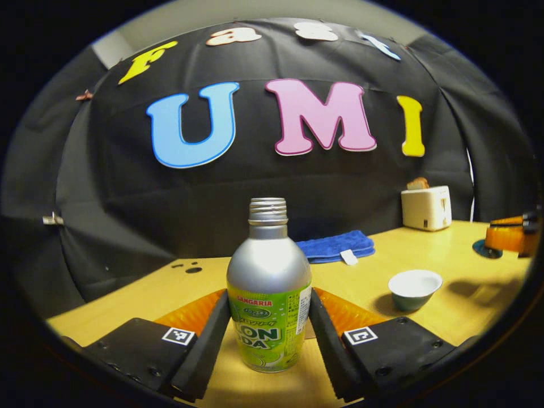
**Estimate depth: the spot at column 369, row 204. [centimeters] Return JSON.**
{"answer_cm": 55.5}

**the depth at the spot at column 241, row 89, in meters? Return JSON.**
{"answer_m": 0.441}

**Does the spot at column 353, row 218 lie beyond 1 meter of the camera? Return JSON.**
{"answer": false}

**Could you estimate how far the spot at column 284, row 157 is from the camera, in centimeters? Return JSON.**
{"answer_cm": 49.1}

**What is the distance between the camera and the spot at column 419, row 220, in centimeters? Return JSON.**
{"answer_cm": 49.8}

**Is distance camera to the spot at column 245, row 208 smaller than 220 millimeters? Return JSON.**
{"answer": false}

